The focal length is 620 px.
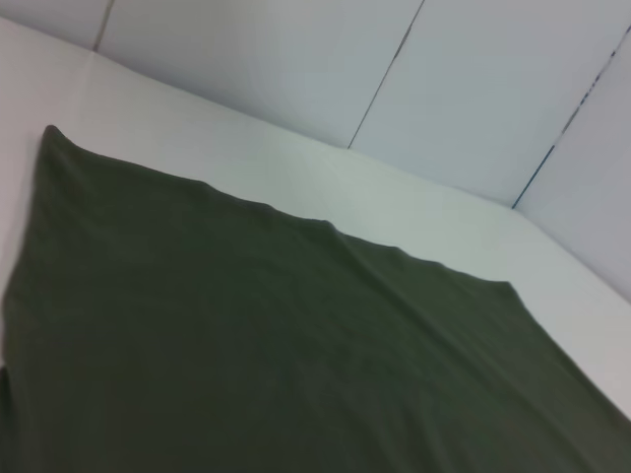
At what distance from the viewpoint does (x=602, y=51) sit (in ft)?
3.383

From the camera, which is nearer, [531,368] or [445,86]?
[531,368]

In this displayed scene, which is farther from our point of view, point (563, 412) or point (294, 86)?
point (294, 86)

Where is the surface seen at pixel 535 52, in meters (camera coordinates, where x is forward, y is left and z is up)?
(0.988, -0.345, 0.290)

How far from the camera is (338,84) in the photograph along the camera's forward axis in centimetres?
90.8

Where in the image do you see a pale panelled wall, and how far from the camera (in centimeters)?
(291, 52), 85.9 centimeters

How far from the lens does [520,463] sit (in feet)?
1.344

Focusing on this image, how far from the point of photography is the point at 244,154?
0.711 meters

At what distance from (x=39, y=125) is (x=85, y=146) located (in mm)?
42

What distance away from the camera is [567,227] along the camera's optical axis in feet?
3.514

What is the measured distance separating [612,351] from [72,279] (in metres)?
0.593

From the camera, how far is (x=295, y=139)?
0.868 meters

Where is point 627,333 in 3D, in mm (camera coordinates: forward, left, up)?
(797, -394, -123)

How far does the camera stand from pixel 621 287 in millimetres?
968

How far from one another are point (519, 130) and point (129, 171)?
2.467 ft

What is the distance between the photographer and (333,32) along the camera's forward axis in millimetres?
865

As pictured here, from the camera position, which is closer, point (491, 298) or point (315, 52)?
point (491, 298)

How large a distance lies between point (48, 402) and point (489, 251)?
0.658 metres
